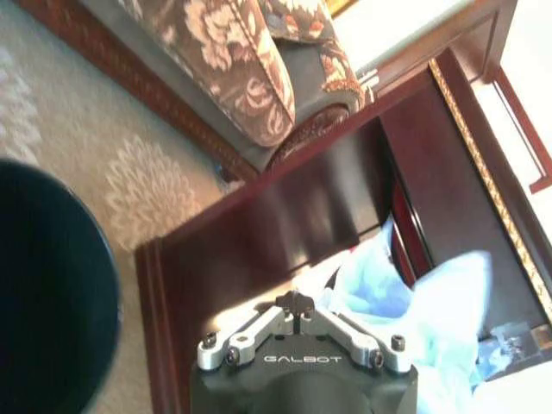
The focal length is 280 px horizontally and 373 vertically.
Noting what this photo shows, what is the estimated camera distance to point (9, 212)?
332 mm

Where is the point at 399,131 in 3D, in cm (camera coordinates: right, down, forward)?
(25.2, -12.3, 59.1)

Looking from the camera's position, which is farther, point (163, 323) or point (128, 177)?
point (128, 177)

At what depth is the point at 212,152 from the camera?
3.759 ft

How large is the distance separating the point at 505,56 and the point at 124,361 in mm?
3381

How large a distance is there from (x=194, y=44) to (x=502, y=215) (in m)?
0.69

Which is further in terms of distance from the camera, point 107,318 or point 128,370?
point 128,370

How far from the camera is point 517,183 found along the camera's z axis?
50.0cm

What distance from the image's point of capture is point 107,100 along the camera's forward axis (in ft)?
2.61

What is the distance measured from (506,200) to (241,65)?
0.65 m

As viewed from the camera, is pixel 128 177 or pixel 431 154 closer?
pixel 431 154

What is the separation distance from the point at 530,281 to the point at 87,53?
968mm

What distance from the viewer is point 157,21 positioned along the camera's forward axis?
1.900ft

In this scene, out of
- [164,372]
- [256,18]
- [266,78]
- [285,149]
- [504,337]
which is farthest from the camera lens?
[285,149]

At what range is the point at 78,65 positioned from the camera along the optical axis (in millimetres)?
733

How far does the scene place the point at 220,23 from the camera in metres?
0.66

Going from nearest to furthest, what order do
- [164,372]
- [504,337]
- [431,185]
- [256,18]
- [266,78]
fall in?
[504,337] → [431,185] → [164,372] → [256,18] → [266,78]

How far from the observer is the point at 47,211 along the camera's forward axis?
1.135ft

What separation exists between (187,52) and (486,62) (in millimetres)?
2804

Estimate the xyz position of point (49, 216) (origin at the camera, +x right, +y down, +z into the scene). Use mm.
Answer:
(-290, 7, 349)

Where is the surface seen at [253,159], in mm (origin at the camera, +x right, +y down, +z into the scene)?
(-124, -169, 1287)

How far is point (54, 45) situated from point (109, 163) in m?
0.24

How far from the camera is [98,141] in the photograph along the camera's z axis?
2.376ft
